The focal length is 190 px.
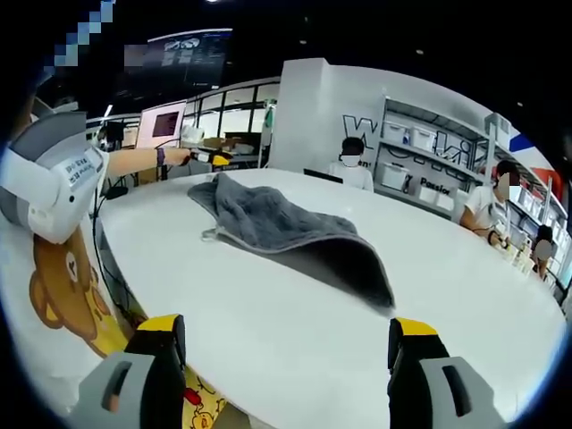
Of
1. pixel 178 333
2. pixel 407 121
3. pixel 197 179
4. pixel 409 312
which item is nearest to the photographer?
pixel 178 333

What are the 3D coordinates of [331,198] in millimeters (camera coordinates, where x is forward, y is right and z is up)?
(729, 172, 117)

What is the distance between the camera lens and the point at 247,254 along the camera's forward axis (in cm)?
30.4

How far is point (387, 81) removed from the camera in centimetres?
186.8

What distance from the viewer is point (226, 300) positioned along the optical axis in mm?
206

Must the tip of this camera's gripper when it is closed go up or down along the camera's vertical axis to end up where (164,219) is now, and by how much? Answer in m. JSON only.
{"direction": "up", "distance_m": 0.076}

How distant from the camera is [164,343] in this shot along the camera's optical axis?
62 millimetres

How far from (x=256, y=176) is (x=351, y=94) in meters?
2.38

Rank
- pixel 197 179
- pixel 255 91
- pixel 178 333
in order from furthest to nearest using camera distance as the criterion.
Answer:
pixel 255 91, pixel 197 179, pixel 178 333

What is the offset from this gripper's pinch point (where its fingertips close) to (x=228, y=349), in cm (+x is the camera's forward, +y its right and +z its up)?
(1.9, -6.8, -6.0)

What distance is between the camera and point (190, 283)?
0.22 m

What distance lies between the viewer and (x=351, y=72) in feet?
6.74

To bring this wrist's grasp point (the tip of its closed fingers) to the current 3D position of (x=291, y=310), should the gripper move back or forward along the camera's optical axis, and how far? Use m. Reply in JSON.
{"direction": "forward", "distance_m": 0.079}

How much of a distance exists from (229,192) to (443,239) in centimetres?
72.6

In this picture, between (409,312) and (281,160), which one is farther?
(281,160)

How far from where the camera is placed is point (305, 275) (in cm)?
27.3

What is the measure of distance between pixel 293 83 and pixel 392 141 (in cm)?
194.3

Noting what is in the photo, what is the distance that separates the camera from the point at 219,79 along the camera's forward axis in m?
0.60

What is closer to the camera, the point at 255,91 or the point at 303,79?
the point at 303,79

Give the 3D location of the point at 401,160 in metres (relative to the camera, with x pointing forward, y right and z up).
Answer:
(2.097, 1.544, 0.921)

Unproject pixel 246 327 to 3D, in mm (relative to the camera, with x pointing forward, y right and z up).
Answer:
(175, -43, -104)

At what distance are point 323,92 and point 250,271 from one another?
121.37 inches

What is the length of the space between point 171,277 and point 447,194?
2.94 meters

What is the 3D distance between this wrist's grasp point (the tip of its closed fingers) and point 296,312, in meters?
0.09

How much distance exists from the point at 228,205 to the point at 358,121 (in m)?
2.65

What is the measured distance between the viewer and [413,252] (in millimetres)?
383

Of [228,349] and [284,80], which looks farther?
[284,80]
